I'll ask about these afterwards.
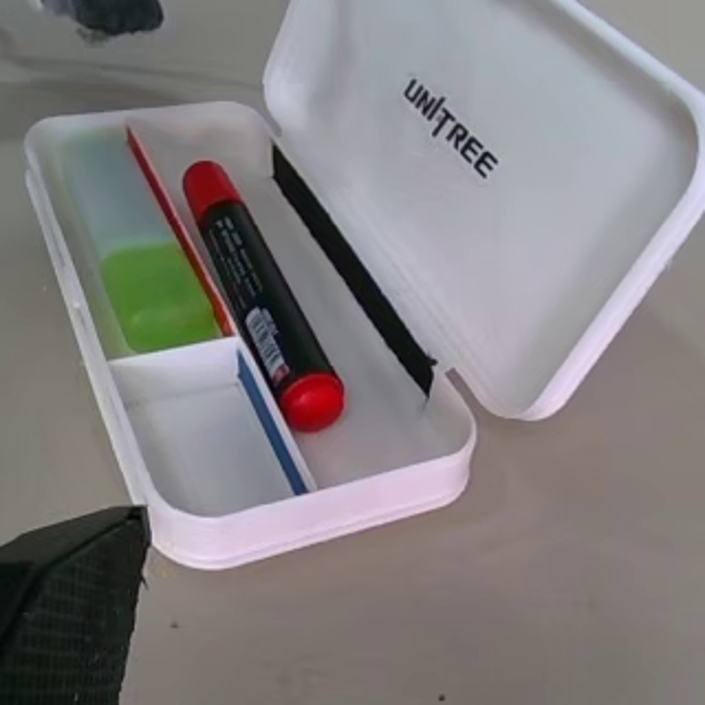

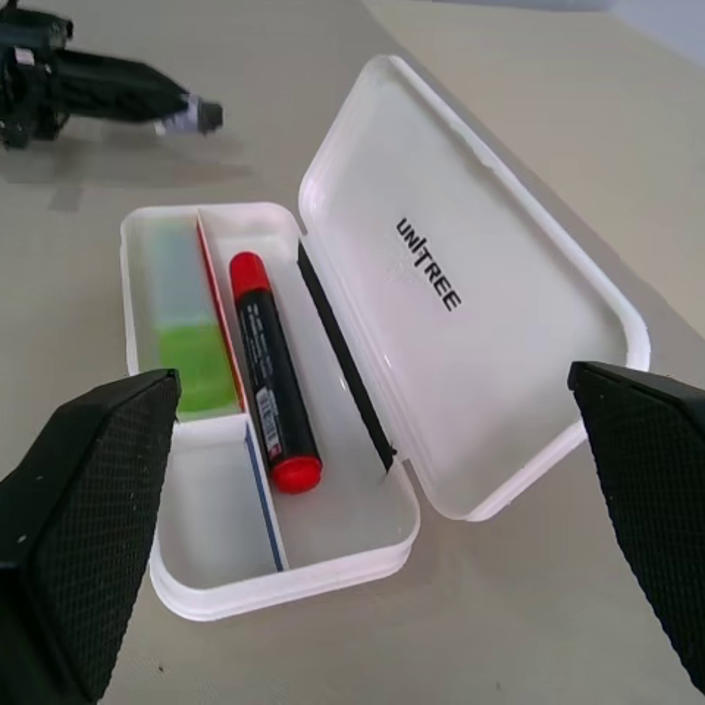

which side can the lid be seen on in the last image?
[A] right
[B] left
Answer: [A] right
